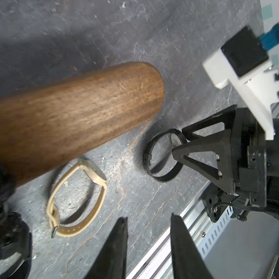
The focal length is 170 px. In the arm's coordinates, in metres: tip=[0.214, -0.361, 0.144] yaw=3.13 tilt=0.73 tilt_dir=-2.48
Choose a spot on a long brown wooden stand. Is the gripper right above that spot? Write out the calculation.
Long brown wooden stand: pixel (60, 120)
Going straight down, the gripper lands at: (95, 180)
Gap right in the picture ≈ -0.038 m
Gap up in the picture ≈ 0.056 m
Picture right, in the arm's axes = (cos(yaw), sin(yaw)) = (cos(3.13), sin(3.13)) = (-1.000, 0.012)
Picture up, in the arm's axes = (-sin(yaw), cos(yaw)) = (-0.012, -1.000)
Move = gap right × picture right + gap up × picture up = -0.038 × (-1.000, 0.012) + 0.056 × (-0.012, -1.000) = (0.037, -0.056) m
Target = tip + move = (0.214, -0.361) + (0.037, -0.056) = (0.251, -0.417) m
Length of the move = √(0.037² + (-0.056)²) = 0.067 m
Lined up (within 0.02 m)? 0.067 ≥ 0.02, so no
